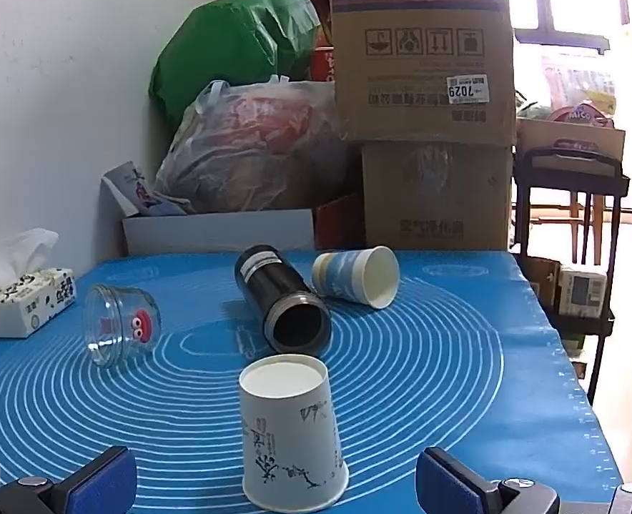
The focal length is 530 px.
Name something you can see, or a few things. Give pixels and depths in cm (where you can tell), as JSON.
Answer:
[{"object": "black flask", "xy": [281, 299], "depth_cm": 48.1}, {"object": "blue mat", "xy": [214, 402], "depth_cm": 42.9}, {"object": "glass jar", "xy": [120, 325]}, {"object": "tissue box", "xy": [23, 299], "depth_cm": 58.1}, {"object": "blue-striped paper cup", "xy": [356, 274], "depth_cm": 59.0}]

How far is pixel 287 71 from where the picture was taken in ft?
3.72

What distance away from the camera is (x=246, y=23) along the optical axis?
3.150 feet

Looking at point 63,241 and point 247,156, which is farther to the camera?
point 247,156

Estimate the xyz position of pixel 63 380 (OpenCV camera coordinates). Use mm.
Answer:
(-248, 117, 476)

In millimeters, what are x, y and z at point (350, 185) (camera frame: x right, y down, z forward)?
(67, -138, 1027)

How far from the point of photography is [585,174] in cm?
81.5

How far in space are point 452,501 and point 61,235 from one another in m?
0.83

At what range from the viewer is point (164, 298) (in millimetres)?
693

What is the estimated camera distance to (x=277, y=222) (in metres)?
0.86

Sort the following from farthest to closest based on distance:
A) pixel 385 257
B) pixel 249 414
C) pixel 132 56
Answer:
1. pixel 132 56
2. pixel 385 257
3. pixel 249 414

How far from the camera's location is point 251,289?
0.56 m

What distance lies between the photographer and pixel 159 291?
2.366 feet

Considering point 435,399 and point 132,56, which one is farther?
point 132,56

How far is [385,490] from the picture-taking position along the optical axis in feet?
1.01

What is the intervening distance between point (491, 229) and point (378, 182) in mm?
201

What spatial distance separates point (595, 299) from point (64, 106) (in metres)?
0.96

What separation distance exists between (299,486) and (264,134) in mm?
720
